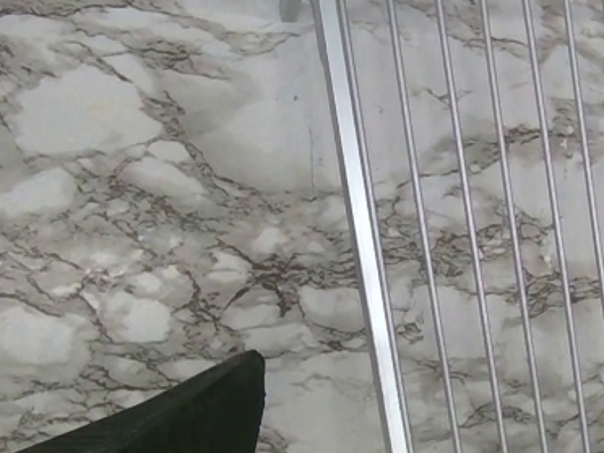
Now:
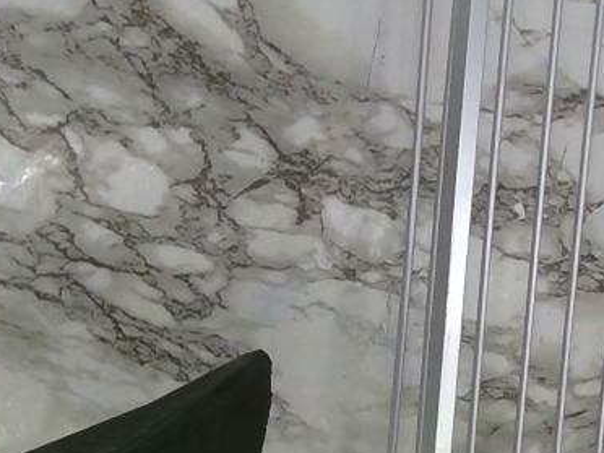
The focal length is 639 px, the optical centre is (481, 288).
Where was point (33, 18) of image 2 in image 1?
[40, 216]
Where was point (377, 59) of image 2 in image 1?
[316, 162]
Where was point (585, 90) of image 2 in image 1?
[510, 129]
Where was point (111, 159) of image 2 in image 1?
[121, 306]
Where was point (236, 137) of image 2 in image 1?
[214, 260]
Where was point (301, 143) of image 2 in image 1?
[268, 250]
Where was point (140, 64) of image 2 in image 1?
[126, 226]
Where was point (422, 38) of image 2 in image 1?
hidden
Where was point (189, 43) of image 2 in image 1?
[159, 198]
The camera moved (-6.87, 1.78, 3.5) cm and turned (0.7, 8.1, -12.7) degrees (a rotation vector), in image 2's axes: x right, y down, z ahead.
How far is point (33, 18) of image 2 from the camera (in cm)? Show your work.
Same point in image 1: (40, 216)
Lens distortion: too large to triangulate
Estimated depth ≈ 21.9 cm
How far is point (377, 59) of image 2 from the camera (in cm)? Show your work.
Same point in image 1: (316, 162)
Lens distortion: small
With the camera's turn undone = (316, 162) rotated by (-0.7, -8.1, 12.7) degrees = (250, 120)
Shift in x = 250 − 377 = -127 px
Pixels from centre = 250 − 481 = -231 px
Depth = (focal length × move right − pixels from centre × move ahead) ÷ shift = (639 × (-6.87) − (-231) × 3.5) ÷ (-127) = (-4389.93 − (-808.5)) ÷ (-127) = -3581.43 ÷ (-127) = 28.2 cm
